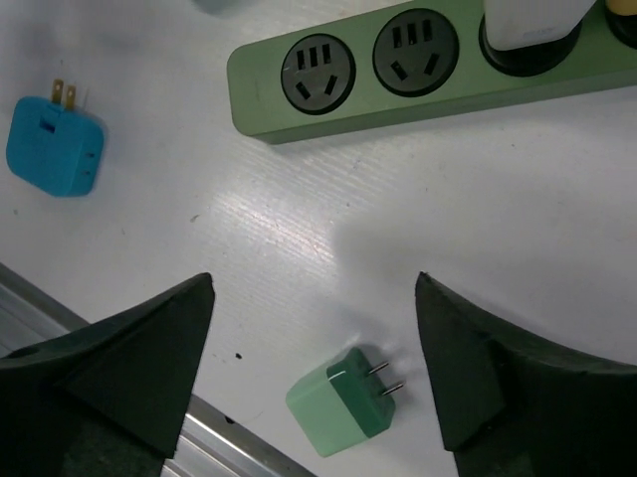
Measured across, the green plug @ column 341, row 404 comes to 5 centimeters.
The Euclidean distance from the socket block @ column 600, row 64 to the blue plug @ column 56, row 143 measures 30 centimeters.
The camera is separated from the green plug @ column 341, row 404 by 20 centimeters.
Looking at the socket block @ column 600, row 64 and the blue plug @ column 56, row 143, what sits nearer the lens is the socket block.
